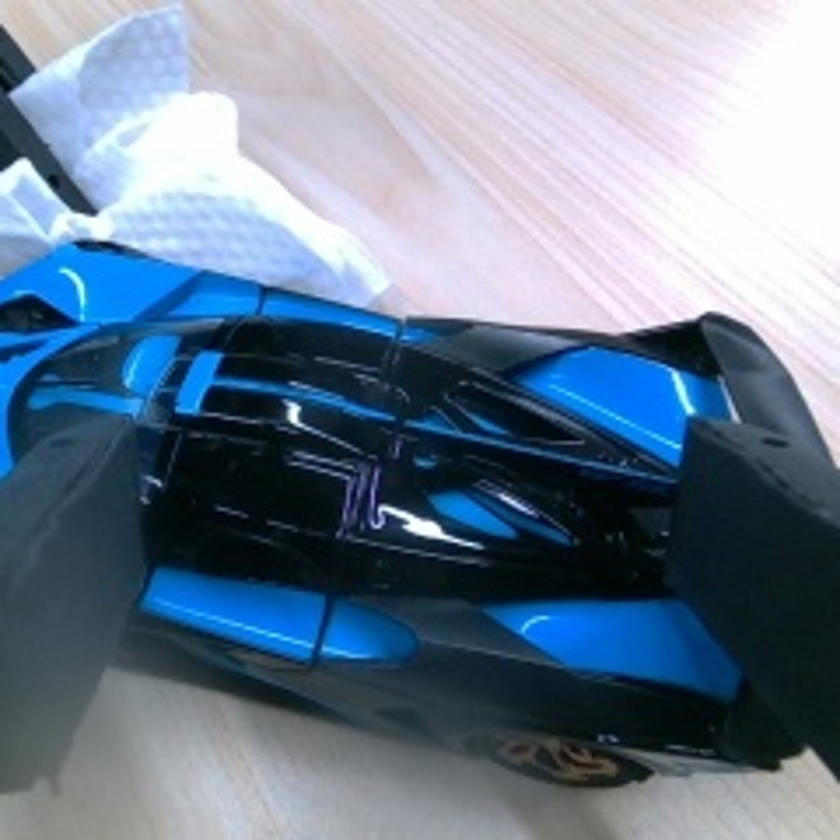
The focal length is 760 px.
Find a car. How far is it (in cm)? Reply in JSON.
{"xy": [407, 467], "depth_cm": 10.2}
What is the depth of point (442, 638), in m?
0.095
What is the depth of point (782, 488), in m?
0.071
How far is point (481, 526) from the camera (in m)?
0.100
